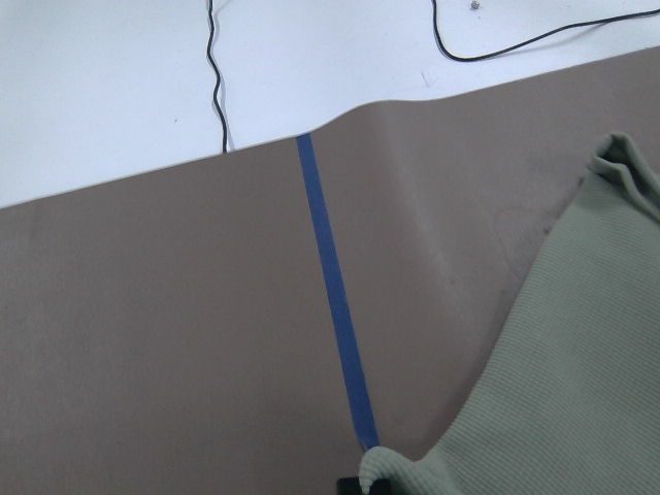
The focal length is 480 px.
Question: what depth is pixel (209,297) at
Tell me briefly.
Answer: Estimated at 275 millimeters.

Question: Let me know the depth of pixel (608,457). Tell me briefly.
Answer: About 203 millimeters from the camera.

Question: Give me the difference in range between pixel (338,22) and pixel (209,422), the first being farther. Answer in a sentence.
Answer: It's 325 millimeters farther away.

